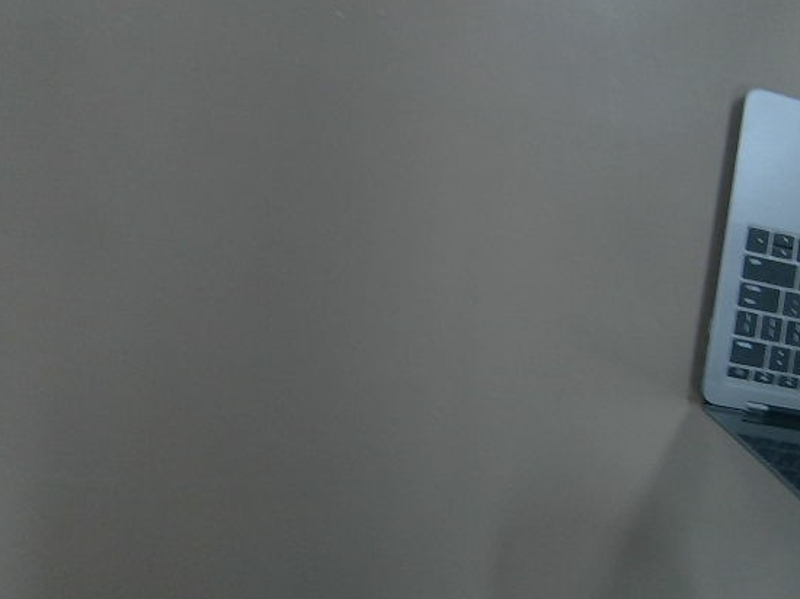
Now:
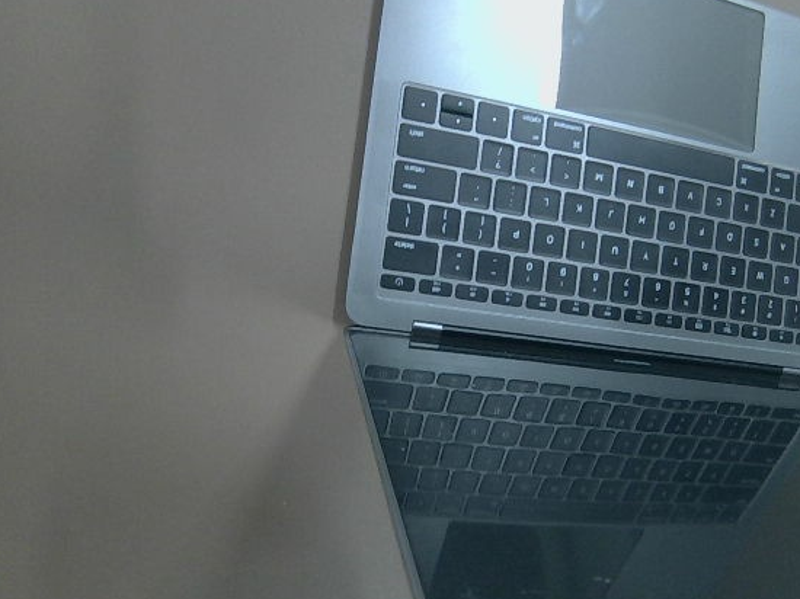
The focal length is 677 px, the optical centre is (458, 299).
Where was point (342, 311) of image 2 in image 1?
[698, 393]
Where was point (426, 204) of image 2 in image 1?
[760, 314]
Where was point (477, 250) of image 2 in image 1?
[794, 350]
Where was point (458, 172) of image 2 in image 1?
[782, 290]
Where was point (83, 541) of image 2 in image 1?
[527, 551]
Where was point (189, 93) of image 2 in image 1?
[603, 231]
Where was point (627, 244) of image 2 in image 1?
out of view
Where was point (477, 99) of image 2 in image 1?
[797, 236]
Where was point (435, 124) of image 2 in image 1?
[768, 255]
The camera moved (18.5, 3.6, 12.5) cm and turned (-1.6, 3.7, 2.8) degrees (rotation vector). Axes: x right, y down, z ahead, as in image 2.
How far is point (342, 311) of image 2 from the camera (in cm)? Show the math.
Same point in image 1: (698, 393)
Lens distortion: small
Corrected for the turn = (698, 393) rotated by (1.6, -3.7, -2.8) degrees = (653, 362)
Shift in x = 653 - 342 = 311 px
Pixels from centre = 653 - 458 = 195 px
Depth = (focal length * move right - pixels from centre * move ahead) / shift = (677 * 18.5 - 195 * 12.5) / 311 = (12524.5 - 2437.5) / 311 = 10087 / 311 = 32.4 cm
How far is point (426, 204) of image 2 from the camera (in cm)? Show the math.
Same point in image 1: (760, 314)
Lens distortion: small
Corrected for the turn = (760, 314) rotated by (1.6, -3.7, -2.8) degrees = (709, 282)
Shift in x = 709 - 426 = 283 px
Pixels from centre = 709 - 458 = 251 px
Depth = (focal length * move right - pixels from centre * move ahead) / shift = (677 * 18.5 - 251 * 12.5) / 283 = (12524.5 - 3137.5) / 283 = 9387 / 283 = 33.2 cm
